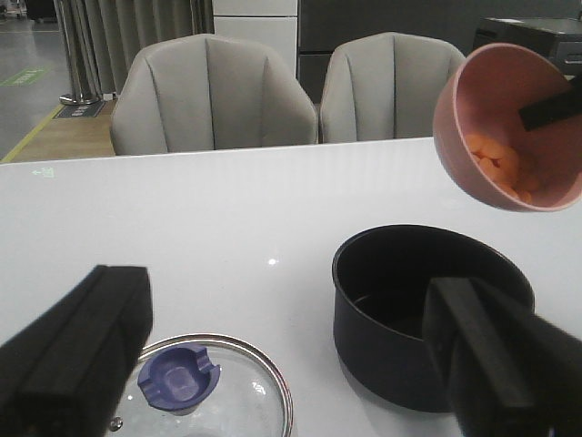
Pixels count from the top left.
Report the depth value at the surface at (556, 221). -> 660mm.
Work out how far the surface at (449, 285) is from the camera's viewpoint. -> 101mm.
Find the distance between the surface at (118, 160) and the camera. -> 830mm.
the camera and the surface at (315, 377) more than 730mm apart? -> No.
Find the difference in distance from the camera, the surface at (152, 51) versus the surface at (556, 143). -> 689mm.
